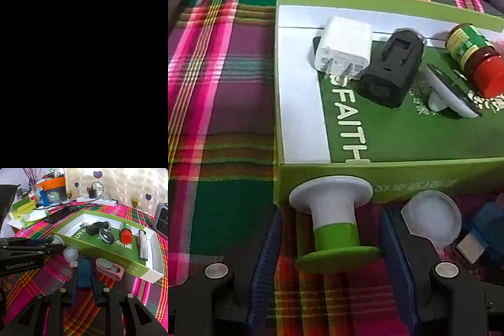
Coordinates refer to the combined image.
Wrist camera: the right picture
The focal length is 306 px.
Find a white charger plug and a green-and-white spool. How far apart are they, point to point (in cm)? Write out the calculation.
White charger plug: pixel (343, 45), depth ≈ 17.8 cm
Green-and-white spool: pixel (332, 220), depth ≈ 10.6 cm
Gap in the image plane ≈ 8.5 cm
Depth gap = 17.8 − 10.6 = 7.2 cm
Straight-line distance = √(gap in the image plane² + depth gap²) = √(8.5² + 7.2²) = 11.1 cm
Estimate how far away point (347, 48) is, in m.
0.178
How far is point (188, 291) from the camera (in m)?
0.066
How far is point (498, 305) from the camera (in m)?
0.064
